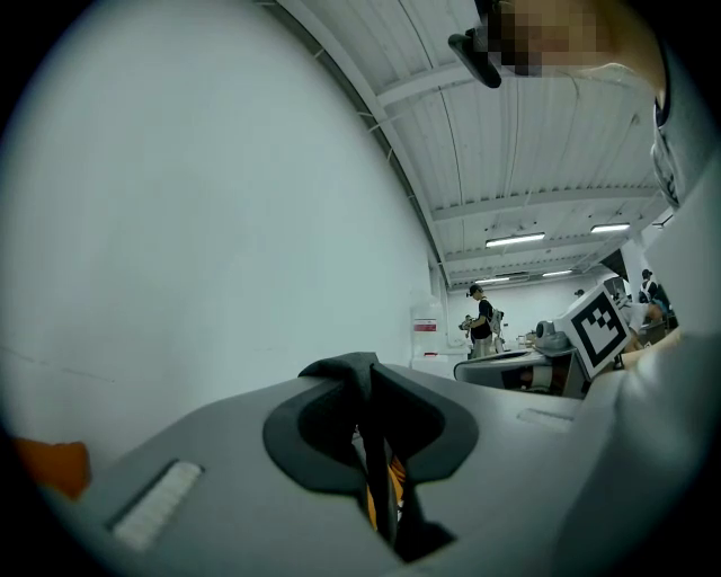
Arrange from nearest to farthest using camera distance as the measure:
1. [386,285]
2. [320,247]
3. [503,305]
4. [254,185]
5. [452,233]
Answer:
[254,185] < [320,247] < [386,285] < [452,233] < [503,305]

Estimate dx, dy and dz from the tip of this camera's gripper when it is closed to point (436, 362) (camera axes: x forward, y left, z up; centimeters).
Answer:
(103.9, -54.5, -51.1)

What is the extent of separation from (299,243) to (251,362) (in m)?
0.347

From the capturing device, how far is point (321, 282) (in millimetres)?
557

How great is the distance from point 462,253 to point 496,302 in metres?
2.821

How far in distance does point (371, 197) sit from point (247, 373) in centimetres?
107.7

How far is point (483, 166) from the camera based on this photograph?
4.869 ft

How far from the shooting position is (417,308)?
1.359 m

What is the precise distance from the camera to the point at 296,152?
0.500 meters

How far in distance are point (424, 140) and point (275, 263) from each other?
73.57 inches

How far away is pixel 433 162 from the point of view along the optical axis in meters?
1.580

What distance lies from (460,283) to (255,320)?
6061 mm

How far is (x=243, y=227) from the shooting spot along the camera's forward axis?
1.124 ft

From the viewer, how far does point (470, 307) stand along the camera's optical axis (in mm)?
4981

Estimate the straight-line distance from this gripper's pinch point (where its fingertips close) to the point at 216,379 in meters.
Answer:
0.347

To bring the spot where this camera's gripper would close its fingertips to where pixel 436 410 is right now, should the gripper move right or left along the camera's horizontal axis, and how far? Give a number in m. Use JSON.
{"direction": "right", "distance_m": 0.023}

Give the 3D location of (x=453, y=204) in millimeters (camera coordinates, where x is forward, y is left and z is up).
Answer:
(2195, -1344, 1215)

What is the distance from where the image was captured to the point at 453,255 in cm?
373.1

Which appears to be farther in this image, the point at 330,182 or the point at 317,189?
the point at 330,182

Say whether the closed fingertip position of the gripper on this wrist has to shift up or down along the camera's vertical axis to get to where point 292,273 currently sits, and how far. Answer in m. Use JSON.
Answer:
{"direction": "up", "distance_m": 0.091}

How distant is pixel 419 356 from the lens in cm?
125.5

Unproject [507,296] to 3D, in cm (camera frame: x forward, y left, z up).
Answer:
(468.9, -486.4, -34.4)

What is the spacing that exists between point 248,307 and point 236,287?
50 millimetres

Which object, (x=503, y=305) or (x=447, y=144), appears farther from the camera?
(x=503, y=305)

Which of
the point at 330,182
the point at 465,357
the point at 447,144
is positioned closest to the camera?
the point at 330,182

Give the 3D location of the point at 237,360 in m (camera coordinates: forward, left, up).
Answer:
(0.293, 0.262, -0.154)

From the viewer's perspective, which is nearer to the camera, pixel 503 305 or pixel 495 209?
pixel 495 209
